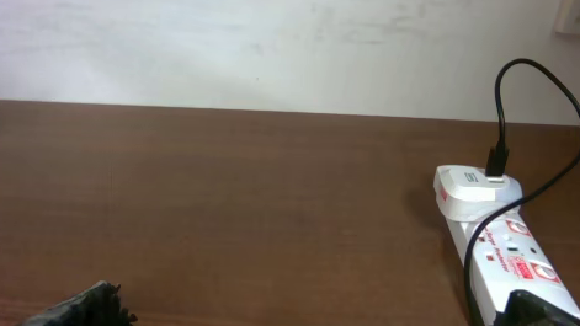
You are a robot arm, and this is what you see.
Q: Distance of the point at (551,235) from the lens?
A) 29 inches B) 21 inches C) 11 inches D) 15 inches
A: D) 15 inches
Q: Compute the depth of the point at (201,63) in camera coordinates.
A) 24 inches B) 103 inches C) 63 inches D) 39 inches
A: A) 24 inches
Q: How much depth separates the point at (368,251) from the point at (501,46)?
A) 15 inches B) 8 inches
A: B) 8 inches
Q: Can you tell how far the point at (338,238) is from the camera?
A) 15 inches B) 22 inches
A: A) 15 inches
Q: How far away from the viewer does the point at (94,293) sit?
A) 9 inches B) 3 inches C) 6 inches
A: B) 3 inches
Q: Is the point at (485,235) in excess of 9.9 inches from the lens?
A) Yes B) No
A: A) Yes
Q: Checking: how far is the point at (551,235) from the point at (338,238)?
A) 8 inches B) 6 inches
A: A) 8 inches
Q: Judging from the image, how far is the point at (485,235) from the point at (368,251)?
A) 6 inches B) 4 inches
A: B) 4 inches
